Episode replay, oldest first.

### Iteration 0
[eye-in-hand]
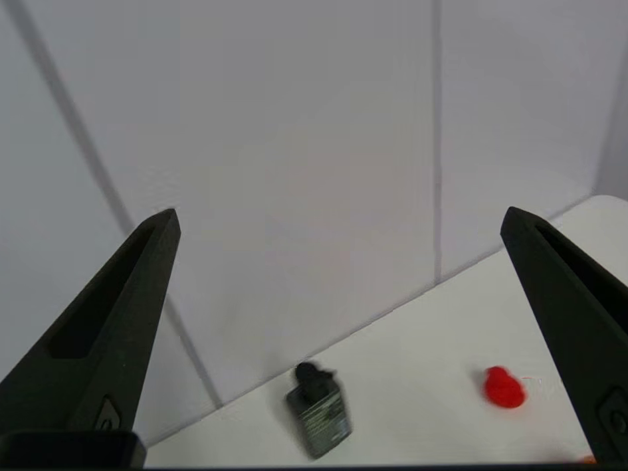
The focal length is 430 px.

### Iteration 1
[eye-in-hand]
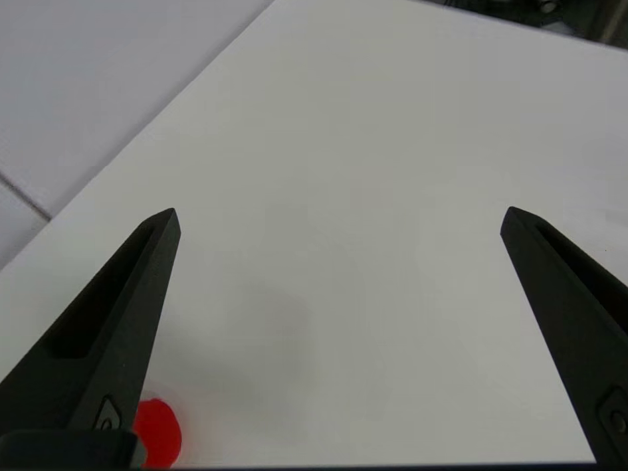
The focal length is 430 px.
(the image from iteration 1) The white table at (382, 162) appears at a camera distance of 38cm.

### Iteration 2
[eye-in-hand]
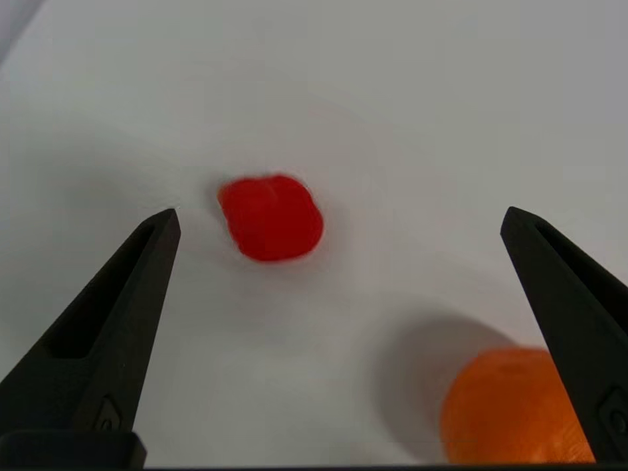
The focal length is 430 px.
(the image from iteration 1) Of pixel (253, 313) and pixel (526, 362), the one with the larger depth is pixel (253, 313).

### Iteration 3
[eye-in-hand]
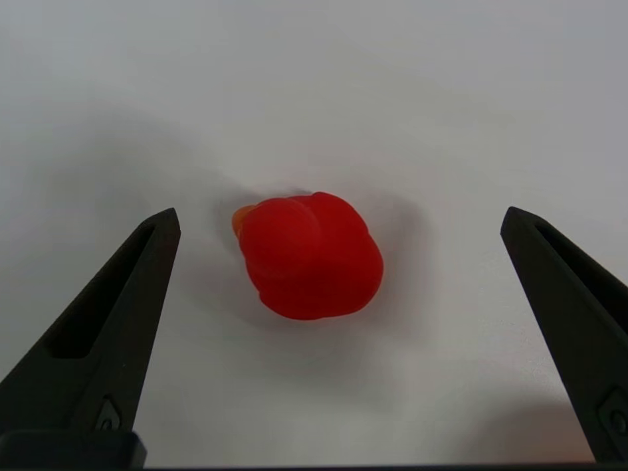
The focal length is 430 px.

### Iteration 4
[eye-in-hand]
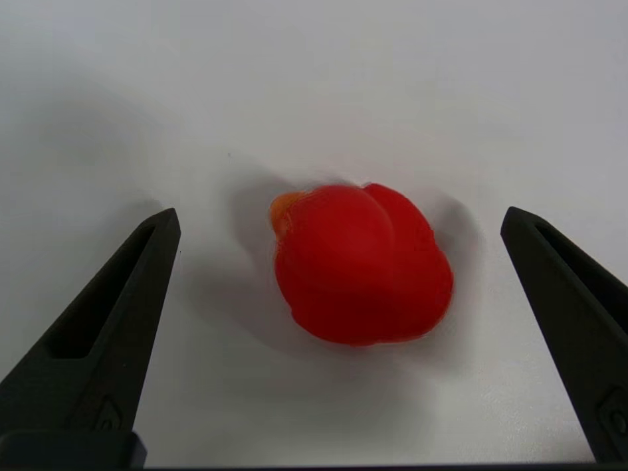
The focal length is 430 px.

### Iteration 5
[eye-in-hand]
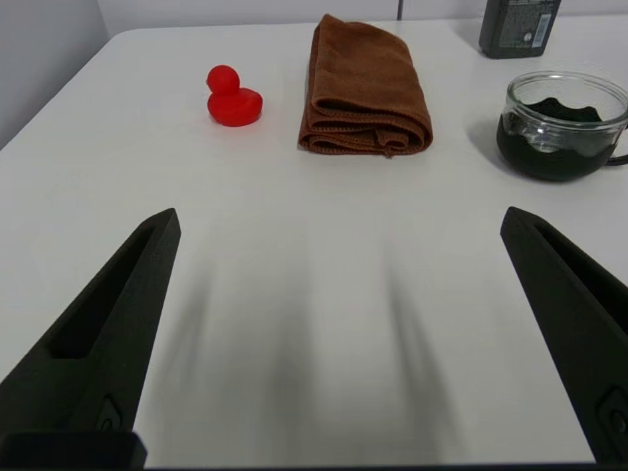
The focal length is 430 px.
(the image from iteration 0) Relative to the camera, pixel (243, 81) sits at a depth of 43cm.
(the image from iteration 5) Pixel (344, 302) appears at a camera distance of 22cm.
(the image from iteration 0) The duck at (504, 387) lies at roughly 53cm from the camera.
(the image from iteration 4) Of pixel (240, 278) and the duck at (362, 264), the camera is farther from pixel (240, 278).
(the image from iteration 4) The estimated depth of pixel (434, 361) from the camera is 14cm.
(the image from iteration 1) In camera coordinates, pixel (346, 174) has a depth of 38cm.
